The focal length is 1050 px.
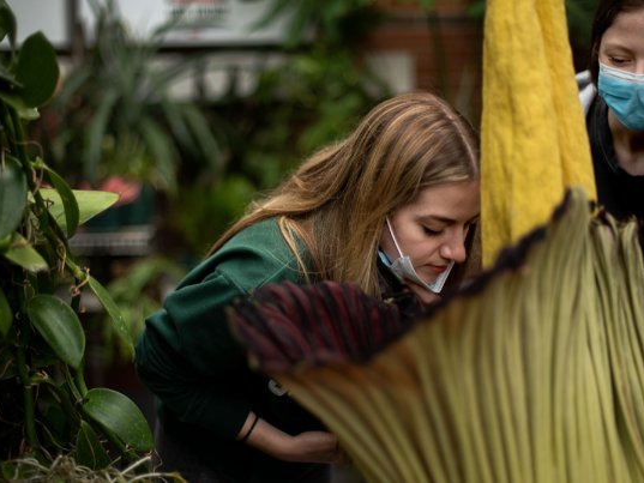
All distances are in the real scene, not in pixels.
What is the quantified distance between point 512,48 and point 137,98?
9.04ft

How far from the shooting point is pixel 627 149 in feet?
4.92

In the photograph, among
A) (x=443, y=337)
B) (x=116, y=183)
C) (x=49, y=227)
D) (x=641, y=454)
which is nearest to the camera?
(x=443, y=337)

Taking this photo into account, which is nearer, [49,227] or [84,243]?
[49,227]

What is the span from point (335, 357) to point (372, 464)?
14 centimetres

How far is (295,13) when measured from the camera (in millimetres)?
3617

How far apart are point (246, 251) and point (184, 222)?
7.98 feet

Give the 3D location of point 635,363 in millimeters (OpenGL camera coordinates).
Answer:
(240, -94, -799)

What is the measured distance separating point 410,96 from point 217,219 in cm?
228

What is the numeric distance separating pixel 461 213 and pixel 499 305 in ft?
1.71

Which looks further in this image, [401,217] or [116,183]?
[116,183]

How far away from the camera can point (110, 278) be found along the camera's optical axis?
3.44 meters

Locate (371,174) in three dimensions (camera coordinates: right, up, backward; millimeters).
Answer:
(59, 80, -1253)

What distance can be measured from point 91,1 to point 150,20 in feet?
1.05

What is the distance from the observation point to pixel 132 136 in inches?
131

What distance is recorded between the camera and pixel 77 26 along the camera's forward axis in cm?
366

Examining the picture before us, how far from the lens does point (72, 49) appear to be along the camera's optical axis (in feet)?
12.0

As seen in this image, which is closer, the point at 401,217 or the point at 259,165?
the point at 401,217

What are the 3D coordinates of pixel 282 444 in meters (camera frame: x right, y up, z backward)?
(-0.05, -0.25, -1.27)

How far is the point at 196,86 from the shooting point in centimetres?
375

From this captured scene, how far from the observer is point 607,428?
765mm

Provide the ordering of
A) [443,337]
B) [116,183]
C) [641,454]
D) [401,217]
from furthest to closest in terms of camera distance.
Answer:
[116,183] → [401,217] → [641,454] → [443,337]

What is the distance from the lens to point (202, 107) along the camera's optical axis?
3736 millimetres
